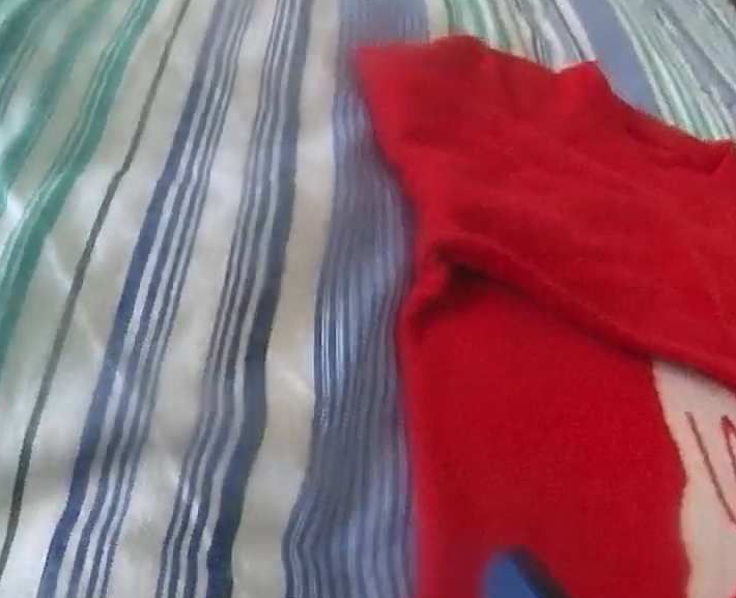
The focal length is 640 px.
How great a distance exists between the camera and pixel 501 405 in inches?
8.16

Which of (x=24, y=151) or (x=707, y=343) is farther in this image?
(x=707, y=343)

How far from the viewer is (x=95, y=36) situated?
0.230 meters

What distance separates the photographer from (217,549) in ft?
0.474

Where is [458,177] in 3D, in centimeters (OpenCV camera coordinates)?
(3.7, -4.8, 25.4)

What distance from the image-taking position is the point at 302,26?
0.954 ft

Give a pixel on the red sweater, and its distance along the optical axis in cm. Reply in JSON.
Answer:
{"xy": [585, 346], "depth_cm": 24.3}

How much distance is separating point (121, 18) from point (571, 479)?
252 millimetres

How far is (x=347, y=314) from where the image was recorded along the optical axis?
0.206m

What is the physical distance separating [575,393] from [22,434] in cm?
18.4

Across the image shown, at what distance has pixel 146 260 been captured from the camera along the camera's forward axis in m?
0.181

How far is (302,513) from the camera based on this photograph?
0.160 m

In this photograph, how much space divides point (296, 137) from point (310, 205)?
3.6 cm

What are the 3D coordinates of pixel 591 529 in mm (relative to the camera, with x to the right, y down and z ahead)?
(77, 72, 194)

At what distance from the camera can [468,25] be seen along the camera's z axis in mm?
367

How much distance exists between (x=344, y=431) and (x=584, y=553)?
89mm

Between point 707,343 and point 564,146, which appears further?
point 564,146

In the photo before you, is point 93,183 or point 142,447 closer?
point 142,447
